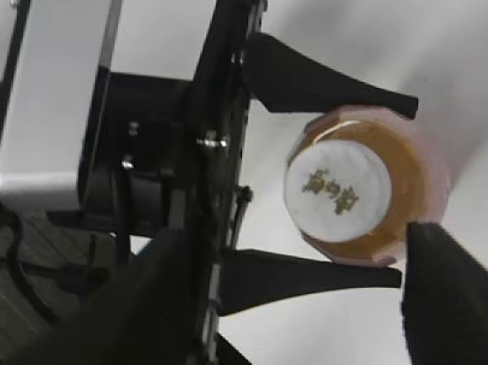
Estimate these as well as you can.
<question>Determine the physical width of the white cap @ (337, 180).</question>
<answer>31 millimeters</answer>
